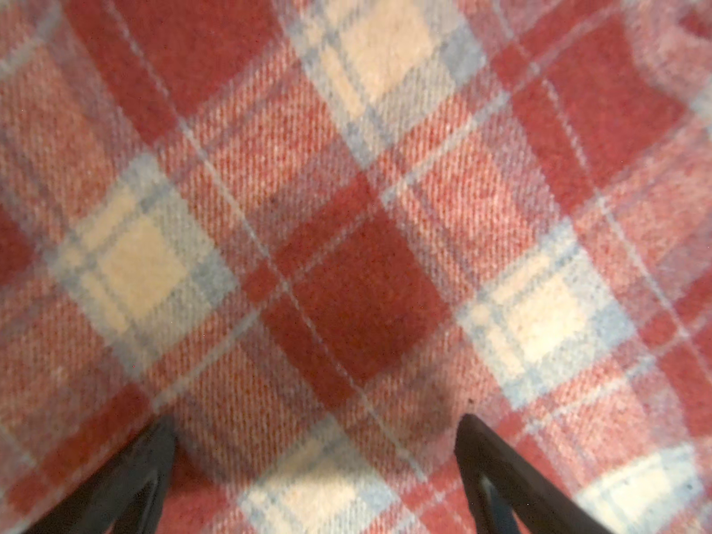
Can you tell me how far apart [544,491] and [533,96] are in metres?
0.095

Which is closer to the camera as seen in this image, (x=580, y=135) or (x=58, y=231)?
(x=58, y=231)

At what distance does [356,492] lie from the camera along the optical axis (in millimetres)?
103

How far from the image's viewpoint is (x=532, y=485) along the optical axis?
0.072 meters

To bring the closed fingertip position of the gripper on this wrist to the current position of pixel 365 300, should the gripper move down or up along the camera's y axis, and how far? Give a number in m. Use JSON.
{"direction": "up", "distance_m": 0.040}

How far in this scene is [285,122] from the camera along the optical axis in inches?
3.27

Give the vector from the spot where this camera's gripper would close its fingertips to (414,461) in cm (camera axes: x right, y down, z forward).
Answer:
(3.2, 1.2, 1.2)

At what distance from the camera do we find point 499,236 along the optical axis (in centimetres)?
9.8

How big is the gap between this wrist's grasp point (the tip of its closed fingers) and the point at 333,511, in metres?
0.028

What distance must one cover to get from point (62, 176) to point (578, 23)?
0.147 metres

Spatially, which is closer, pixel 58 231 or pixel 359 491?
pixel 58 231

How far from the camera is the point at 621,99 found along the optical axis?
9.5cm

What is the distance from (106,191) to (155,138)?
0.019 metres

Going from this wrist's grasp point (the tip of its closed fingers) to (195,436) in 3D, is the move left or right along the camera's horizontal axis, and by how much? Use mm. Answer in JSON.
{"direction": "left", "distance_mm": 37}

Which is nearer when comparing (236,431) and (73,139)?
(73,139)

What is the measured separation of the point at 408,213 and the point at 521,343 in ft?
0.179

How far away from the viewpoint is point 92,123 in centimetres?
7.1

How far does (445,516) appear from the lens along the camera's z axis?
110 millimetres

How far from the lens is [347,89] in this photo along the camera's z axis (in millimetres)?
84

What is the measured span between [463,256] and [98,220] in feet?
0.351

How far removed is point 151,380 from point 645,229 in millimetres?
155

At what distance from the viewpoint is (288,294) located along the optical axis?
9.0cm

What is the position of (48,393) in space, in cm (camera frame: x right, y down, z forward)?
(-8.9, 3.4, 7.6)

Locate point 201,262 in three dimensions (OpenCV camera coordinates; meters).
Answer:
(-0.046, -0.001, 0.083)

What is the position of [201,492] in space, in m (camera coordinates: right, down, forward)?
(-0.049, 0.066, 0.090)
